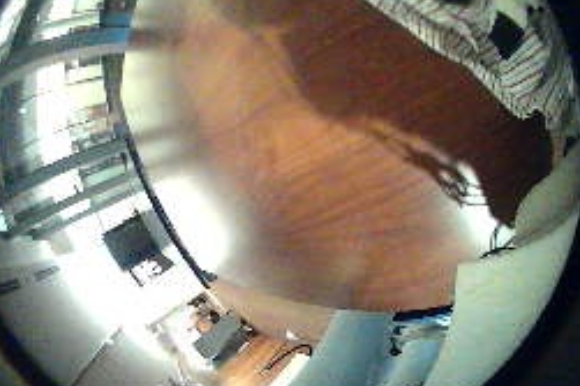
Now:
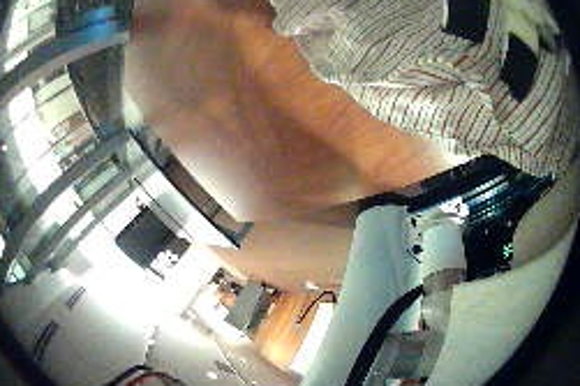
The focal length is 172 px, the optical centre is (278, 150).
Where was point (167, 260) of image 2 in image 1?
[150, 270]
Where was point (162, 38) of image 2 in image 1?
[143, 58]
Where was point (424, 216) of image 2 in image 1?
[410, 327]
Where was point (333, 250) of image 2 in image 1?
[320, 308]
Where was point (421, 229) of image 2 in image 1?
[404, 340]
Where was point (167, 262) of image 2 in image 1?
[150, 272]
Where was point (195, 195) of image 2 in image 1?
hidden
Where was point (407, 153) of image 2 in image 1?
[400, 282]
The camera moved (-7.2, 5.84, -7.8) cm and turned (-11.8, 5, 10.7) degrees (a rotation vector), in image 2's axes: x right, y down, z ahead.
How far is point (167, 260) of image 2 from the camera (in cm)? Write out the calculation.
Match in image 1: (150, 270)
Lens distortion: too large to triangulate
Depth by eye ≈ 438.7 cm
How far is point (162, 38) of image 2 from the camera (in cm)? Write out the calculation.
Match in image 1: (143, 58)
Lens distortion: too large to triangulate
Depth by eye ≈ 26.1 cm
